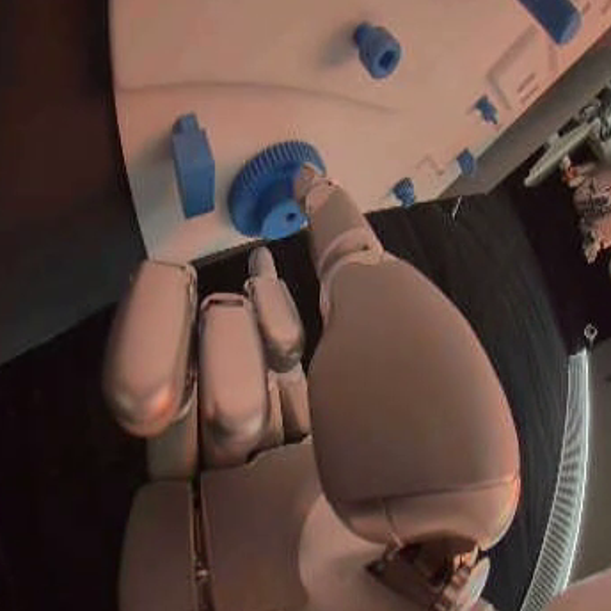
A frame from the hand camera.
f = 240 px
<question>Next: overall length of the small blue block. Measure in centimetres. Answer in a sentence.</question>
<answer>Lengthwise, the small blue block comes in at around 3.2 centimeters.</answer>
<question>Give the 3D distance separating the small blue block and the short blue peg. Measure in centimetres. Answer in a sentence.</question>
<answer>The vector from the small blue block to the short blue peg has a length of 6.8 centimeters.</answer>
<question>Let me know the depth of the round blue gear. Measure in centimetres. Answer in a sentence.</question>
<answer>Seen from the camera, the round blue gear lies at a depth of 12.0 centimeters.</answer>
